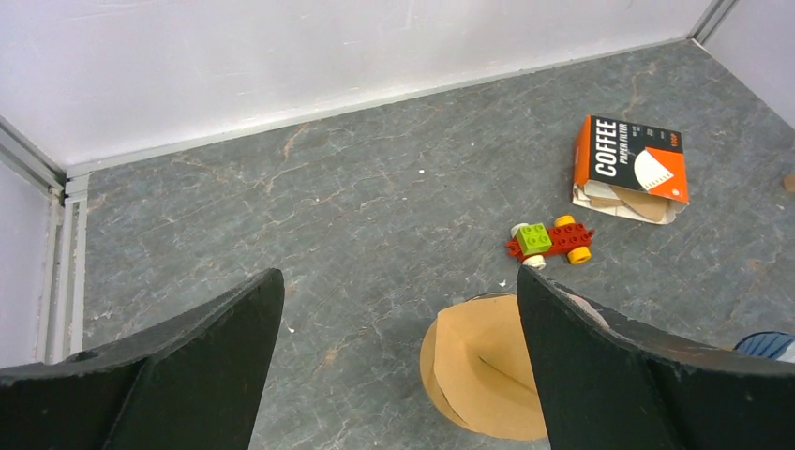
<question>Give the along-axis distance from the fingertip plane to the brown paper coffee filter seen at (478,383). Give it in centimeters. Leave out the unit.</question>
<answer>3.1</answer>
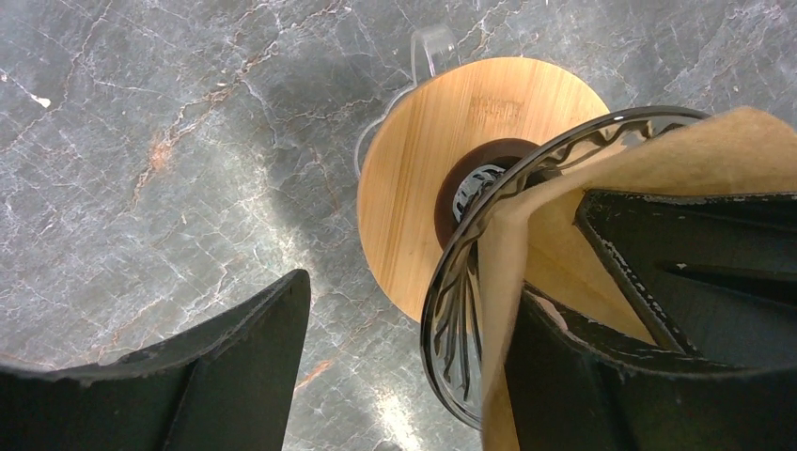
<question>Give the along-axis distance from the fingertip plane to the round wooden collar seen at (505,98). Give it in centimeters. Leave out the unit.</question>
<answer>5.7</answer>
